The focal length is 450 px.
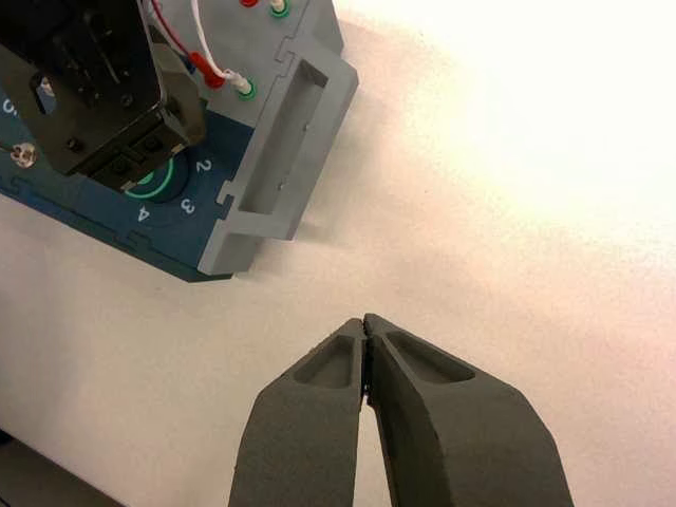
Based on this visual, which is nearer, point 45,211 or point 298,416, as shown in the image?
point 298,416

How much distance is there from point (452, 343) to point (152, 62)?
0.944ft

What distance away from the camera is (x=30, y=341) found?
0.408m

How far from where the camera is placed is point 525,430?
7.3 centimetres

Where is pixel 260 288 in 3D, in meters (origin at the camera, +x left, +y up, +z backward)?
(0.065, -0.030, -0.377)

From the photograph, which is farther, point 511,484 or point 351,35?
point 351,35

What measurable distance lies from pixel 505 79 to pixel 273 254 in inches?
9.12

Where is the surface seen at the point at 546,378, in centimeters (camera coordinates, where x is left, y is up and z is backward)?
(-16.0, -9.6, -34.4)

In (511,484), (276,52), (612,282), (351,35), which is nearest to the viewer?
(511,484)

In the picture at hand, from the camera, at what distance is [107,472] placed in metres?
0.395

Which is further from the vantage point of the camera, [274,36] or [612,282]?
[612,282]

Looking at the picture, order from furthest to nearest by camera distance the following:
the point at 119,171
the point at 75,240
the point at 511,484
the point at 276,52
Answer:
the point at 75,240
the point at 276,52
the point at 119,171
the point at 511,484

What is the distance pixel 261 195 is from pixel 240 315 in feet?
0.392

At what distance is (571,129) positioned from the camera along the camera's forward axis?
34.4cm

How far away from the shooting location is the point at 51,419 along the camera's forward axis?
40.4 centimetres

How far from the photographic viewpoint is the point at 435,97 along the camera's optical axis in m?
0.359

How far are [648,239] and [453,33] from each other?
8.56 inches

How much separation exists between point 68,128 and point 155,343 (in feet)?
0.888

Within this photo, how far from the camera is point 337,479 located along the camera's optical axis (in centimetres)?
6.9

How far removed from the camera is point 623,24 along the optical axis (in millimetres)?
341

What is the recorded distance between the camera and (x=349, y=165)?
0.368 metres

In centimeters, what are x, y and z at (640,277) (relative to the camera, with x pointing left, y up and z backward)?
(-22.6, -1.8, -33.6)

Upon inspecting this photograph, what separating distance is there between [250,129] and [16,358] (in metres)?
0.324
